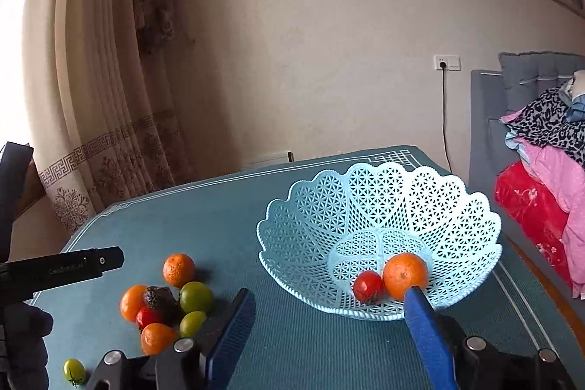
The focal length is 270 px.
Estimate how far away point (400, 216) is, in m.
0.30
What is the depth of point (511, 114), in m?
1.16
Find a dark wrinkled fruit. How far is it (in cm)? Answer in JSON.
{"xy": [158, 298], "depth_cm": 20.7}
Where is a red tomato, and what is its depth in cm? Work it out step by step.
Pixel: (366, 288)
Edges: (356, 278), (380, 295)
Span in the image = sqrt((380 - 356)**2 + (295 - 278)**2) = 29 px
True span ~ 2.4 cm
Depth = focal length * true span / span in the image = 270 * 2.4 / 29 = 22.3 cm
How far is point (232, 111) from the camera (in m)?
1.28
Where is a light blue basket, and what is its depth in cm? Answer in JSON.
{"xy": [338, 226], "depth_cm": 30.2}
